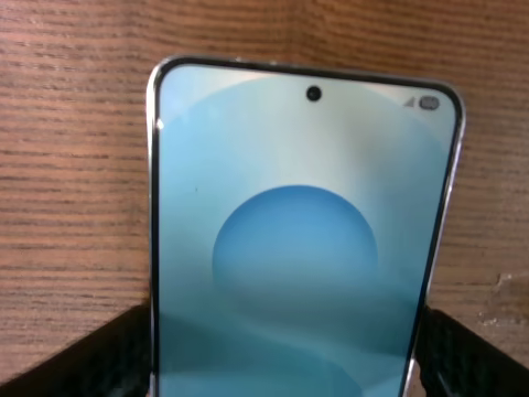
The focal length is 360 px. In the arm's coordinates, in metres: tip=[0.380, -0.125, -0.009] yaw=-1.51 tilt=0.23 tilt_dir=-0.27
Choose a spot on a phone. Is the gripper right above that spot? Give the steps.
Phone: at (303, 154)
Going straight down, the gripper lands at: (286, 326)
Error right in the image ≈ 0.003 m
Error up in the image ≈ 0.046 m
Image right, in the arm's axes = (cos(yaw), sin(yaw)) = (cos(-1.51), sin(-1.51)) = (0.061, -0.998)
Image up, in the arm's axes = (-sin(yaw), cos(yaw)) = (0.998, 0.061)
Move = error right · image right + error up · image up = 0.003 · (0.061, -0.998) + 0.046 · (0.998, 0.061) = (0.046, 0.000) m
Goal = tip + move = (0.380, -0.125) + (0.046, 0.000) = (0.426, -0.125) m
Distance to move = √(0.046² + 0.000²) = 0.046 m
Lined up (within 0.02 m)? 0.046 ≥ 0.02, so no
